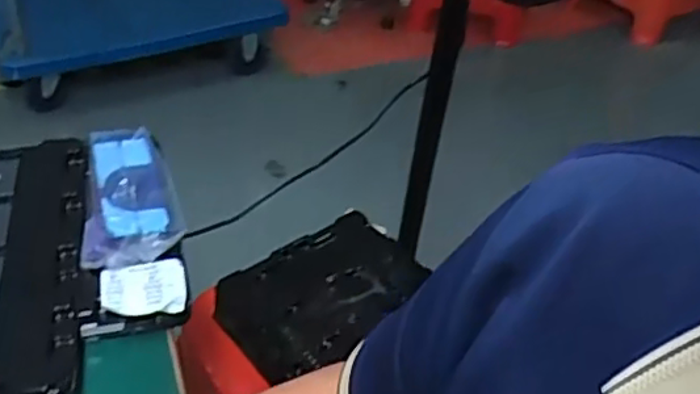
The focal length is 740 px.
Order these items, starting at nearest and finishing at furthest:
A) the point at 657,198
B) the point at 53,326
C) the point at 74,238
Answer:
the point at 657,198 < the point at 53,326 < the point at 74,238

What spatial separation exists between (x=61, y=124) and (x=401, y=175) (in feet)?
4.28

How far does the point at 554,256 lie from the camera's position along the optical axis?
9.89 inches

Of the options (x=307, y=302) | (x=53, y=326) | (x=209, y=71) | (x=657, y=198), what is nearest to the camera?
(x=657, y=198)

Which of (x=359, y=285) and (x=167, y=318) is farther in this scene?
(x=359, y=285)

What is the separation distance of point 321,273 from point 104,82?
1.37 metres

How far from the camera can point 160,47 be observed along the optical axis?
195.1 cm

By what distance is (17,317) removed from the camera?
1.614ft

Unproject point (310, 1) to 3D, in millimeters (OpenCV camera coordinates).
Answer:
(-134, -654, 2450)

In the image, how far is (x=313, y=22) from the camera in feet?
7.57

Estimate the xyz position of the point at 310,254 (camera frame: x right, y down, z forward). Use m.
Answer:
(-0.049, 0.068, 0.893)

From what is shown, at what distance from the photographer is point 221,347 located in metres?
0.85

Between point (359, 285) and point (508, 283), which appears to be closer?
point (508, 283)

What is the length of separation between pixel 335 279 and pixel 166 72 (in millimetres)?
1399

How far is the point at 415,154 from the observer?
115.7 cm

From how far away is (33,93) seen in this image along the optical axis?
2002 millimetres

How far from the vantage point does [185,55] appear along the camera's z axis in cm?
204.1

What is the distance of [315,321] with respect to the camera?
2.696ft

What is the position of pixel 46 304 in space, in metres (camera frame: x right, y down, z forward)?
(-0.214, 0.076, 0.505)

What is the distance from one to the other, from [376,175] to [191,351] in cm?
42.5

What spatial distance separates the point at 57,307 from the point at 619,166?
0.39m

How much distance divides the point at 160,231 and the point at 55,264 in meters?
0.08
